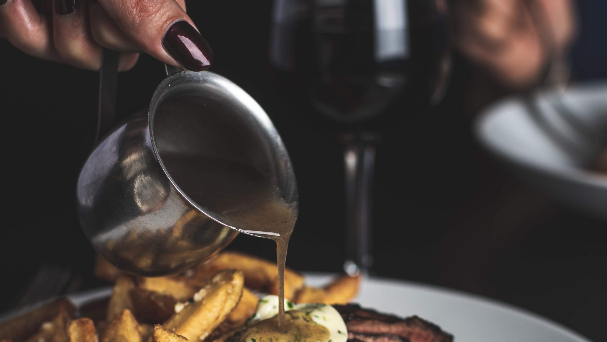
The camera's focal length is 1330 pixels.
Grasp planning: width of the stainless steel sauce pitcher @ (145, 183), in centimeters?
7.6 centimeters
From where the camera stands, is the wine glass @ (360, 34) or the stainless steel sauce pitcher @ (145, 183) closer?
the stainless steel sauce pitcher
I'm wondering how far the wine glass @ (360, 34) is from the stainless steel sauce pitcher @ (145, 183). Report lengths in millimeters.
180 millimeters
